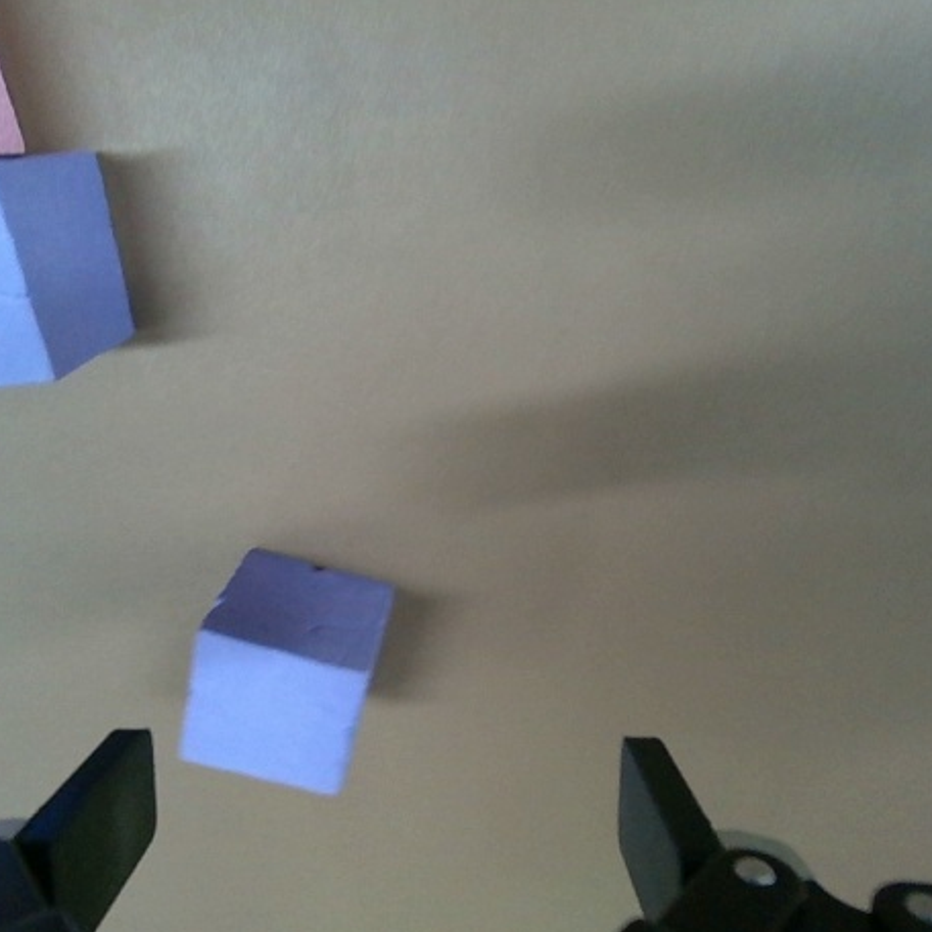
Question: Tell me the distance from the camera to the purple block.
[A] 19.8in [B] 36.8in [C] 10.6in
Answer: C

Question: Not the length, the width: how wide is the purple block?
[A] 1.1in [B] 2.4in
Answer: B

